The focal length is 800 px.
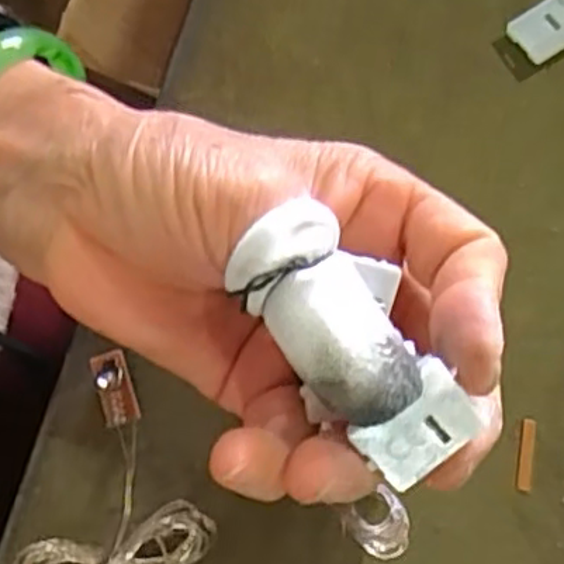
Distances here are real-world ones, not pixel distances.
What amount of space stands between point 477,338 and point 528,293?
10.3cm

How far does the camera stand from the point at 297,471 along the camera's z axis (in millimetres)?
174

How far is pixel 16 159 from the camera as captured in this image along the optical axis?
217 millimetres

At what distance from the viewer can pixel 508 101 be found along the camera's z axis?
0.294m

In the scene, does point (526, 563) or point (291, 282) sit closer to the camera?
point (291, 282)

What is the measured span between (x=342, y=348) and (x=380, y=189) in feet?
0.173

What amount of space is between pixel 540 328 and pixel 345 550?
3.79 inches

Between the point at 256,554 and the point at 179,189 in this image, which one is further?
the point at 256,554

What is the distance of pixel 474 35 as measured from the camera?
11.82 inches

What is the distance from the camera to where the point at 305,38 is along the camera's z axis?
0.970 ft

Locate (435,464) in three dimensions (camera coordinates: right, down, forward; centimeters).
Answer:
(3.5, 4.1, 18.2)

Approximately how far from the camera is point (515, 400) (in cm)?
26.2

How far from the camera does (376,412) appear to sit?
0.170 metres

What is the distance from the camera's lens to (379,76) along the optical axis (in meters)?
0.296

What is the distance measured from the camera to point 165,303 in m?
0.207

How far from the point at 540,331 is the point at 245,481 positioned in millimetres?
132

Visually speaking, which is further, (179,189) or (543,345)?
(543,345)

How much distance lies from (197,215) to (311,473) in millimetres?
61

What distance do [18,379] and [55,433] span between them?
6.1 centimetres

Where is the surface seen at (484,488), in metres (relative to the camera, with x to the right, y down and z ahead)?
(0.064, 0.065, 0.255)

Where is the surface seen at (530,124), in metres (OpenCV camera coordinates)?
(0.092, -0.058, 0.290)
